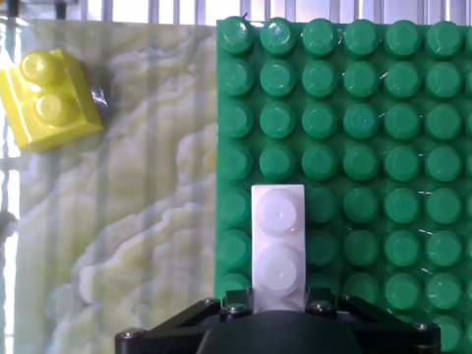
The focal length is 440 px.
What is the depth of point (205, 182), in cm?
38.5
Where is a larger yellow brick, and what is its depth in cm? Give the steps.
Position in the image: (43, 89)
Edges: (29, 52), (62, 143)
Span in pixels = sqrt((62 - 29)**2 + (143 - 52)**2) = 97 px
True span ~ 7.5 cm
Depth = focal length * true span / span in pixels = 440 * 7.5 / 97 = 34.0 cm
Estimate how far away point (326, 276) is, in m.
0.33
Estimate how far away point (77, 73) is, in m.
0.36
